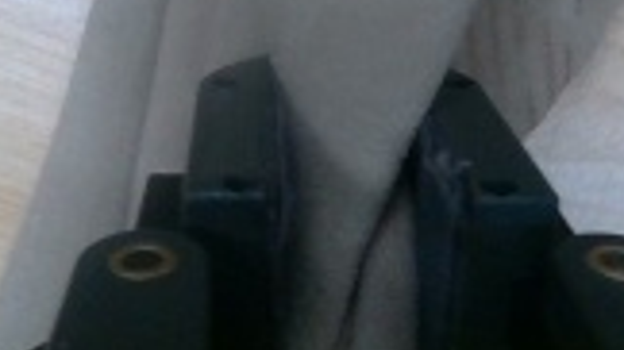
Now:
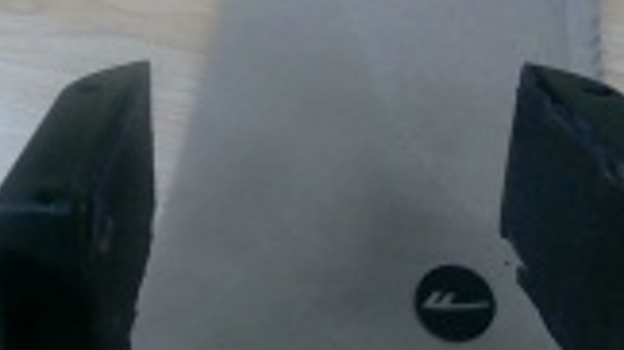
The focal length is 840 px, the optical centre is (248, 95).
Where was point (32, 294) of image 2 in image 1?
on the gripper
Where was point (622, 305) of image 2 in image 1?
on the gripper
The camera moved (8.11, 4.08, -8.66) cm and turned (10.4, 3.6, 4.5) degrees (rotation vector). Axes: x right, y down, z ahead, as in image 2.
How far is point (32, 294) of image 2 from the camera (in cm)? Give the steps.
Same point in image 1: it moves with the camera, so can't triangulate
Estimated depth ≈ 7.2 cm
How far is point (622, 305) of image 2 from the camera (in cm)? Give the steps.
Same point in image 1: it moves with the camera, so can't triangulate
Estimated depth ≈ 7.6 cm
